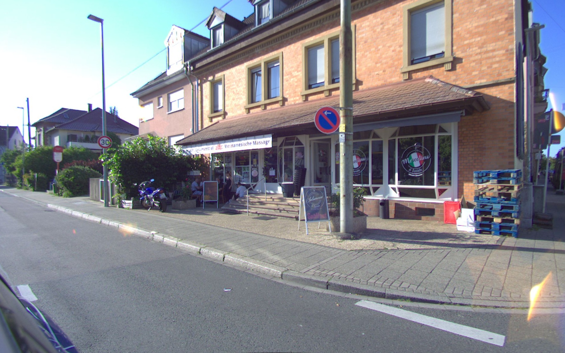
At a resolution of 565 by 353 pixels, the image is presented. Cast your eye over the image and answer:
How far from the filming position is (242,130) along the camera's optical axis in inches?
477

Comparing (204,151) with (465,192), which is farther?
(204,151)

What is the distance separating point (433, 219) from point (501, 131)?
2807mm

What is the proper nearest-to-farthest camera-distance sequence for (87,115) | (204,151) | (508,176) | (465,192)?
(508,176) → (465,192) → (204,151) → (87,115)

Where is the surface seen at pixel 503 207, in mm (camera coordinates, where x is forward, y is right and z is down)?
(6601, 5072, 690)

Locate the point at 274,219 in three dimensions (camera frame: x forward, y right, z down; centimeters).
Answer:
(943, -10, 139)

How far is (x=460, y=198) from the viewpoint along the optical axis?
8.20 m

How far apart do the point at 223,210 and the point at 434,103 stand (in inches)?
321

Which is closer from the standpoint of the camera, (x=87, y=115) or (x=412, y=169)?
(x=412, y=169)

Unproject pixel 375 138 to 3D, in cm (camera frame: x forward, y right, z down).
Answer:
(961, 317, -118)

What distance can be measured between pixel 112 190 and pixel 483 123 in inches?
604

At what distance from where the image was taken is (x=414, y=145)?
867cm

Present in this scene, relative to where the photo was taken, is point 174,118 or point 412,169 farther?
point 174,118

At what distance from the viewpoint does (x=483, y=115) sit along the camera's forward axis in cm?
781

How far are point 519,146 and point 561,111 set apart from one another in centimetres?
132

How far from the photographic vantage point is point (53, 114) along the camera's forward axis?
42.3 meters

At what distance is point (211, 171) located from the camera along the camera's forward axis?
15.7m

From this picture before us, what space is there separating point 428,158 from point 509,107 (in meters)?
2.20

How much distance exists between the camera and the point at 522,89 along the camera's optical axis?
24.0 feet

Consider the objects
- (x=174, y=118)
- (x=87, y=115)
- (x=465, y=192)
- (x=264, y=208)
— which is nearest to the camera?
(x=465, y=192)

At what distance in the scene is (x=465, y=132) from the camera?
812cm

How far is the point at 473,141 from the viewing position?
26.3ft

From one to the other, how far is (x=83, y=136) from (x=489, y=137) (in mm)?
45781
